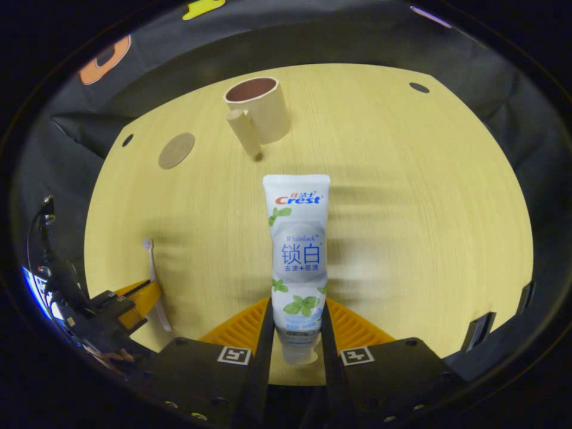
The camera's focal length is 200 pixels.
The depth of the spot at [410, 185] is 22.0 cm.
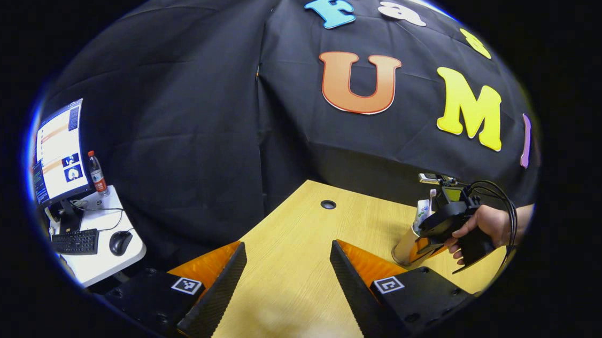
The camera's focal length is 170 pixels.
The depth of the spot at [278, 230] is 39.6 cm.
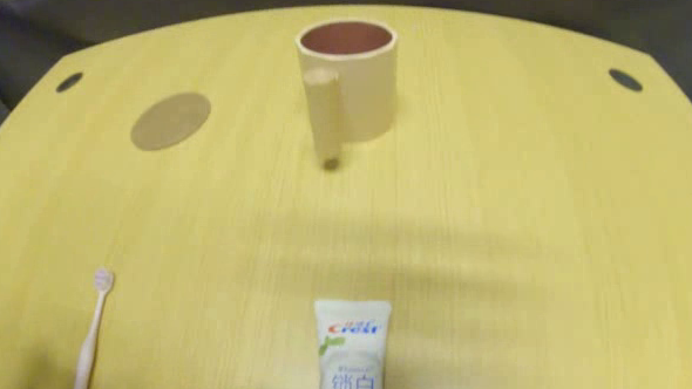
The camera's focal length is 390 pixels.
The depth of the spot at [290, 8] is 56.6 cm.
